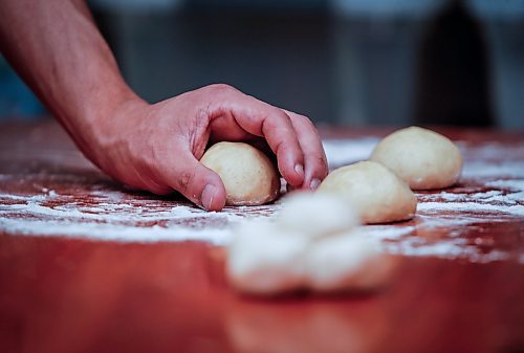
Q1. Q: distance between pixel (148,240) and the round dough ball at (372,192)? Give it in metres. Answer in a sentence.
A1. Between pixel (148,240) and the round dough ball at (372,192), the distance is 0.145 m.

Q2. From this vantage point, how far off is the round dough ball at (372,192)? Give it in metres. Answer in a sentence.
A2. In this image, the depth of the round dough ball at (372,192) is roughly 0.700 m.

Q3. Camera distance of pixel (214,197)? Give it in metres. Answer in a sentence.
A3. Along the camera's viewing axis, pixel (214,197) is 0.722 m out.

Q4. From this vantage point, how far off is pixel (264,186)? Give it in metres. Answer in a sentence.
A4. The z-distance from the camera to pixel (264,186) is 0.765 m.

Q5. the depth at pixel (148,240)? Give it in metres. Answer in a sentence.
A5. Pixel (148,240) lies at roughly 0.648 m from the camera.

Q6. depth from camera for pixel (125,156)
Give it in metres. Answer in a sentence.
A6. The distance from the camera to pixel (125,156) is 0.786 m.

